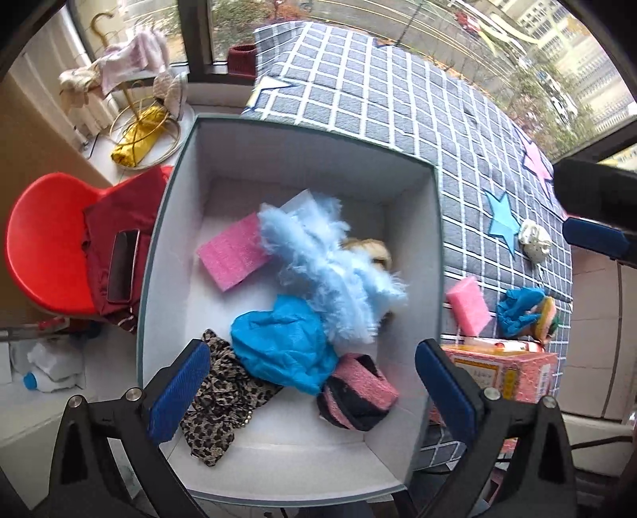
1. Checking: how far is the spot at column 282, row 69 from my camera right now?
271 millimeters
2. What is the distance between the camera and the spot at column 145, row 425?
50 millimeters
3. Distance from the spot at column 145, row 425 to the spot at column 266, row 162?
214 millimeters
